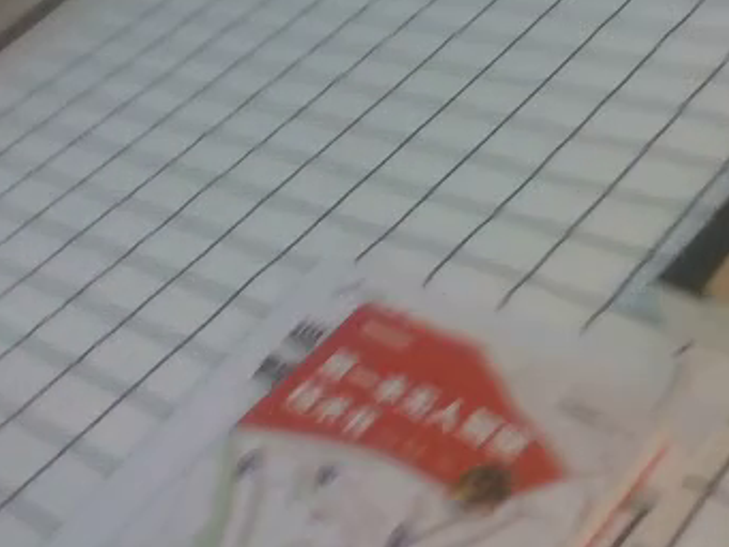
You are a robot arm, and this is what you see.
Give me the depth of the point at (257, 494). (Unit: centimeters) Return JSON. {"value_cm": 56.2}
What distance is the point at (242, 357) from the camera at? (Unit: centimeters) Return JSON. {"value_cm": 64.1}
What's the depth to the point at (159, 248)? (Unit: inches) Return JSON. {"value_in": 30.0}
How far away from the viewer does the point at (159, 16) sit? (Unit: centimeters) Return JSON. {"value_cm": 102.8}
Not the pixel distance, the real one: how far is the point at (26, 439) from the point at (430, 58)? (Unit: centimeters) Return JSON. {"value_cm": 36.7}
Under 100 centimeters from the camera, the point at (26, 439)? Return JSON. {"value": true}
